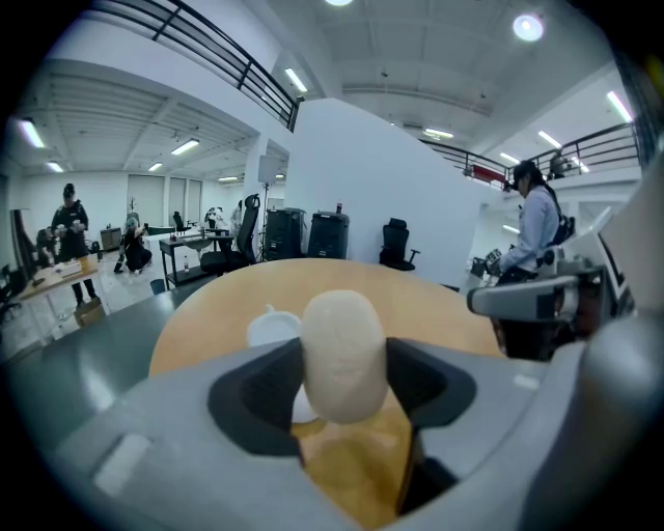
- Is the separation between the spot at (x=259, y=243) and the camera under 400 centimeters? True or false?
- true
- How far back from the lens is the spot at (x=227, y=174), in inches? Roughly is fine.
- I'd estimate 138 inches.
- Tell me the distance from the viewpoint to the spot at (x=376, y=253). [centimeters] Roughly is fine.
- 269 centimeters or so.
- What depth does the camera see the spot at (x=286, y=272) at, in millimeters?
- Depth: 576 millimeters.
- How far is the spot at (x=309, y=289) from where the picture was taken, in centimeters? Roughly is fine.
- The depth is 47 centimeters.
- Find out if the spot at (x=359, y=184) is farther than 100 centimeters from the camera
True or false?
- true
